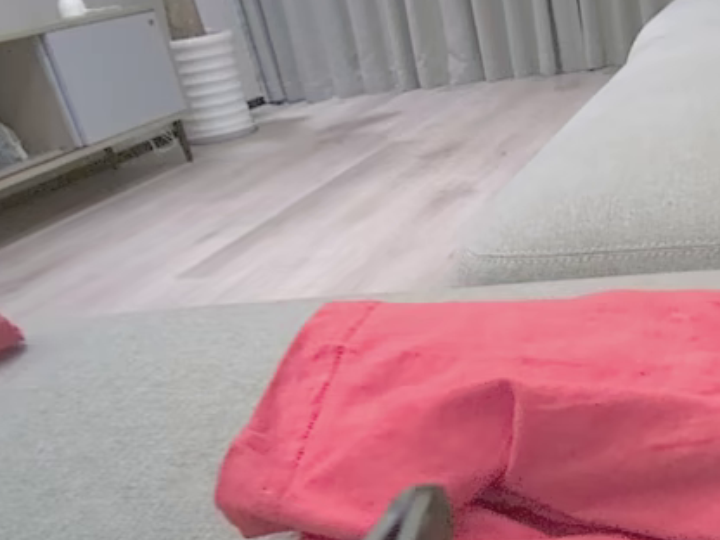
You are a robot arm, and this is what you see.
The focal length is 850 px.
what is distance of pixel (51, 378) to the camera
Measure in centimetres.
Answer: 49.0 cm
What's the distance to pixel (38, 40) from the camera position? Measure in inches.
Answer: 111.7 in
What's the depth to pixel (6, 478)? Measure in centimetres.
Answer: 38.4 cm
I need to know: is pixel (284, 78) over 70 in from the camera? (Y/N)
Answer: Y
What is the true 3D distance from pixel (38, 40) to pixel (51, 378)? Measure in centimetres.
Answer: 253.5 cm
